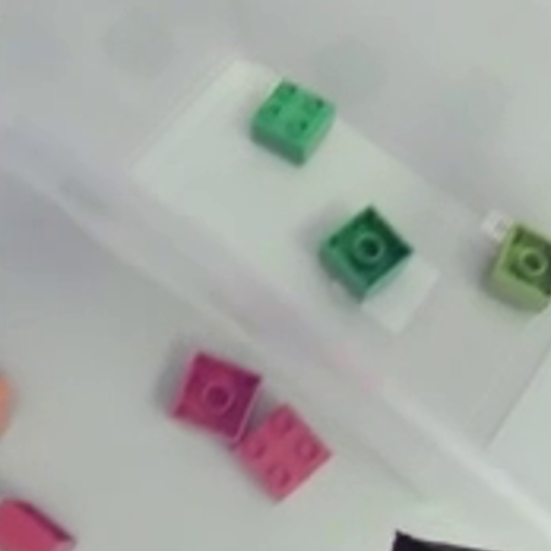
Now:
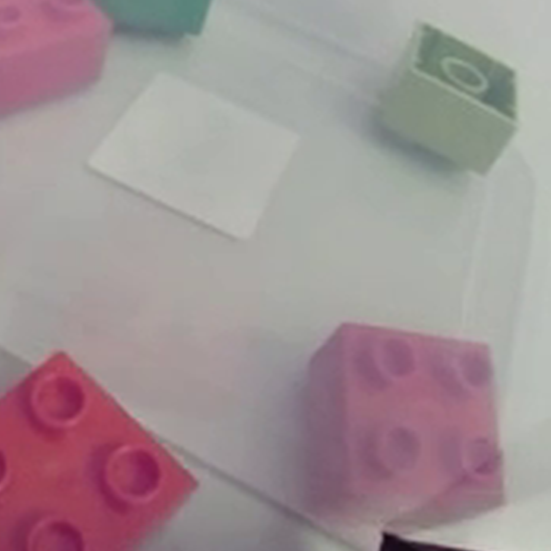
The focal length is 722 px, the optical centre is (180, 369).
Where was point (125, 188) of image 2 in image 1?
[351, 314]
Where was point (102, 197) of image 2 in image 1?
[341, 320]
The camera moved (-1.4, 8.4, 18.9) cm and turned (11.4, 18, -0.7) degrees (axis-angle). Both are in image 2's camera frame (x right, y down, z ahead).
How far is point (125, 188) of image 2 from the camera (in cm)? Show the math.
Same point in image 1: (351, 314)
Lens distortion: small
With the camera's turn undone = (351, 314) rotated by (-11.4, -18, 0.7) degrees = (120, 460)
Shift in y = 460 - 188 = 272 px
Pixels from centre = 460 - 369 = 91 px
Depth = (focal length * move down - pixels from centre * move ahead) / shift = (722 * 8.4 - 91 * 18.9) / 272 = (6064.8 - 1719.9) / 272 = 4344.9 / 272 = 16.0 cm
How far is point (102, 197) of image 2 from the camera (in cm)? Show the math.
Same point in image 1: (341, 320)
Lens distortion: small
With the camera's turn undone = (341, 320) rotated by (-11.4, -18, 0.7) degrees = (111, 466)
Shift in y = 466 - 197 = 269 px
Pixels from centre = 466 - 369 = 97 px
Depth = (focal length * move down - pixels from centre * move ahead) / shift = (722 * 8.4 - 97 * 18.9) / 269 = (6064.8 - 1833.3) / 269 = 4231.5 / 269 = 15.7 cm
